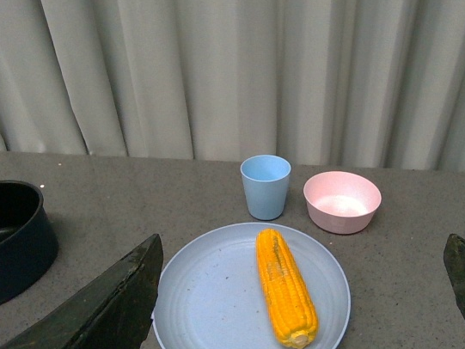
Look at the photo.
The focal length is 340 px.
width check, the corn vs 11 centimetres: is it wider

No

